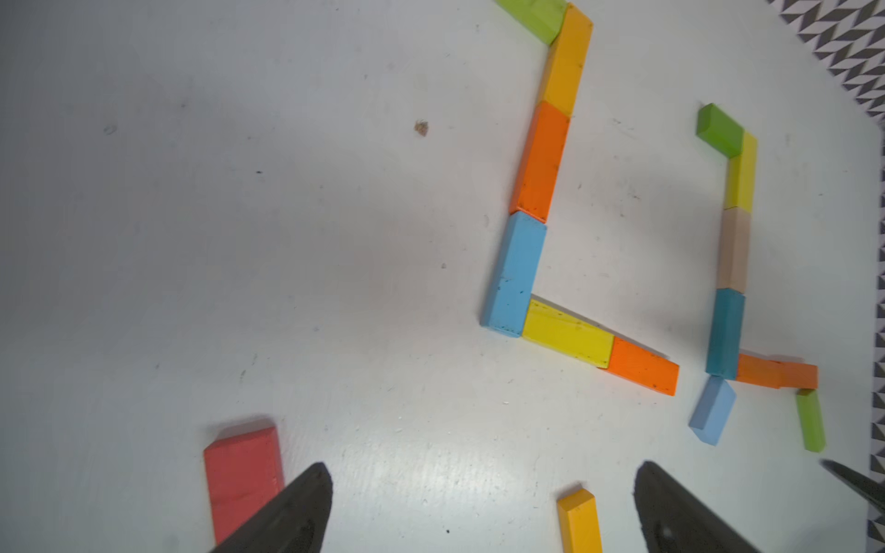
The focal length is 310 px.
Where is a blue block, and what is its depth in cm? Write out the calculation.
Location: (508, 296)
Edge pixels: (499, 332), (530, 216)
Apparent size = sqrt((530 - 499)**2 + (332 - 216)**2) = 120 px
Actual size ~ 8.7 cm
Depth = focal length * actual size / apparent size = 310 * 8.7 / 120 = 22.5 cm
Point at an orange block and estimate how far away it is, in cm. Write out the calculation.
Location: (545, 144)
Edge pixels: (528, 214), (554, 107)
Apparent size = sqrt((554 - 528)**2 + (214 - 107)**2) = 110 px
Actual size ~ 9.0 cm
Depth = focal length * actual size / apparent size = 310 * 9.0 / 110 = 25.4 cm
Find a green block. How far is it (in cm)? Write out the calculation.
Location: (720, 131)
Edge pixels: (698, 114), (742, 148)
Apparent size = sqrt((742 - 698)**2 + (148 - 114)**2) = 56 px
Actual size ~ 6.5 cm
Depth = focal length * actual size / apparent size = 310 * 6.5 / 56 = 36.0 cm
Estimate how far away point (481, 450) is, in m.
0.229
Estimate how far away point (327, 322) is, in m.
0.193
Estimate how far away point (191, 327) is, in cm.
16.7
